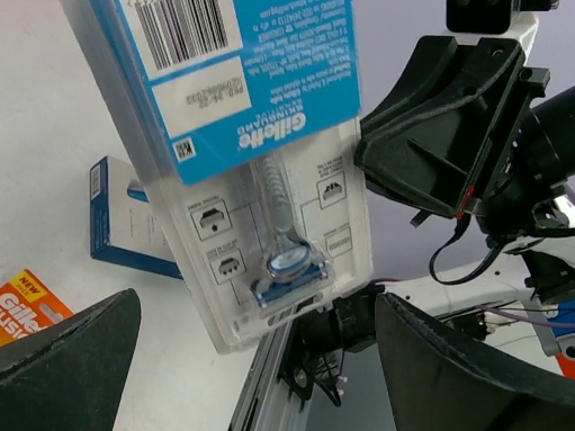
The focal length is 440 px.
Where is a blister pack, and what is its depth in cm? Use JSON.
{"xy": [226, 71], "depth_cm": 14.8}
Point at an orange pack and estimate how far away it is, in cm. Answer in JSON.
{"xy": [21, 307], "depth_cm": 34.7}
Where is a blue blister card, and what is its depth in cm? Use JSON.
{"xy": [246, 57], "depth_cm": 14.9}
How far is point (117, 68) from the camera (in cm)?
14.7
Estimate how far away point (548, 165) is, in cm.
29.5
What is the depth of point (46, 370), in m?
0.088
